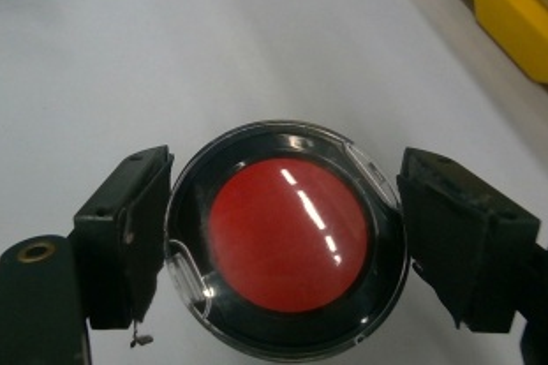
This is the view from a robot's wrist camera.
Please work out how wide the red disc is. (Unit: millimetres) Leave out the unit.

33

